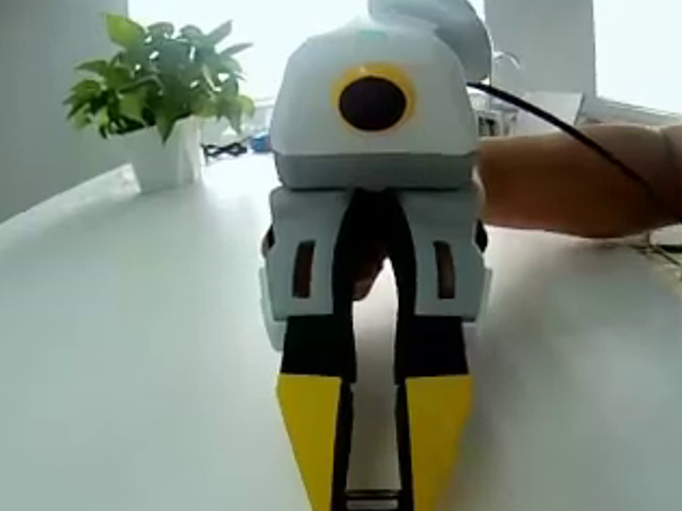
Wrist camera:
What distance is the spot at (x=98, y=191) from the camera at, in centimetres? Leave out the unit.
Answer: 100.0
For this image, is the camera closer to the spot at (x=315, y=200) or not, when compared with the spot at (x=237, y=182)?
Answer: yes
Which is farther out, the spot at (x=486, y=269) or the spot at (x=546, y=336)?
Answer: spot at (x=546, y=336)
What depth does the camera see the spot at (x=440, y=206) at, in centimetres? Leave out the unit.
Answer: 18.3
